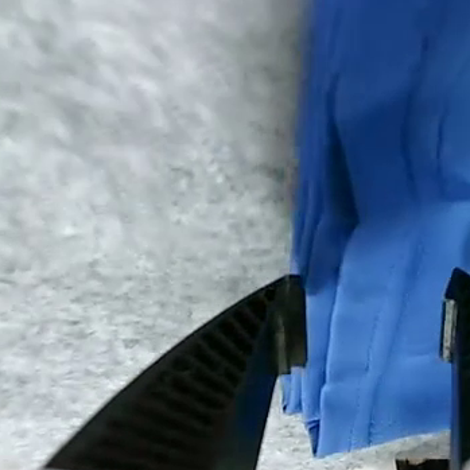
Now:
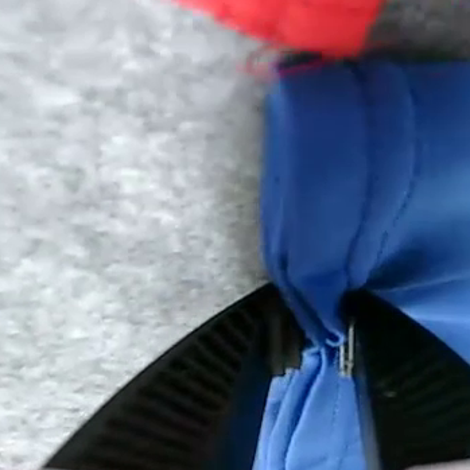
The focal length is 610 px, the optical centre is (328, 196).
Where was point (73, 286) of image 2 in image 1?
[59, 172]
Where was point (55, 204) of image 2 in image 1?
[30, 68]
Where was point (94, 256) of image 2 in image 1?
[78, 136]
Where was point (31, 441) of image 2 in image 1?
[34, 358]
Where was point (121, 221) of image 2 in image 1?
[102, 91]
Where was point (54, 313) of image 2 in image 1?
[42, 205]
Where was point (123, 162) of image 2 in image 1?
[97, 14]
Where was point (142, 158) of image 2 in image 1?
[117, 9]
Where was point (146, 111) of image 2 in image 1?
out of view
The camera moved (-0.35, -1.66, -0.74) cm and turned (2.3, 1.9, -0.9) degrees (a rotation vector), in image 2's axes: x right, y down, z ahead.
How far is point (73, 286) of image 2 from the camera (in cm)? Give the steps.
In image 1: (59, 172)
Lens distortion: small
Corrected for the turn = (59, 172) rotated by (-2.3, -1.9, 0.9) degrees = (35, 192)
Disparity in y = 192 - 286 = -94 px
Pixels from centre = 192 - 196 = -4 px
Depth = (focal length * move down - pixels from centre * move ahead) / disparity = (610 * (-1.66) - (-4) * (-0.74)) / (-94) = (-1012.6 - 2.96) / (-94) = -1015.56 / (-94) = 10.8 cm
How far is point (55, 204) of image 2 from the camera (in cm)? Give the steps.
In image 1: (30, 68)
Lens distortion: small
Corrected for the turn = (30, 68) rotated by (-2.3, -1.9, 0.9) degrees = (9, 87)
Disparity in y = 87 - 204 = -117 px
Pixels from centre = 87 - 196 = -109 px
Depth = (focal length * move down - pixels from centre * move ahead) / disparity = (610 * (-1.66) - (-109) * (-0.74)) / (-117) = (-1012.6 - 80.66) / (-117) = -1093.26 / (-117) = 9.3 cm
